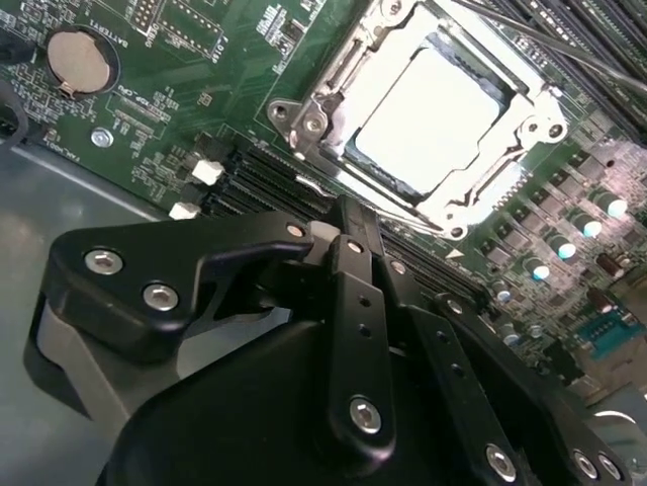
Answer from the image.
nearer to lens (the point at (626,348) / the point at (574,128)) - the point at (574,128)
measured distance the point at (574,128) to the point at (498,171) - 34 mm
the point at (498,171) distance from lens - 164 mm
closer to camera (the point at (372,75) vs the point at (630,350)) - the point at (372,75)
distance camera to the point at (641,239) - 191 mm
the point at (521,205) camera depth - 179 mm
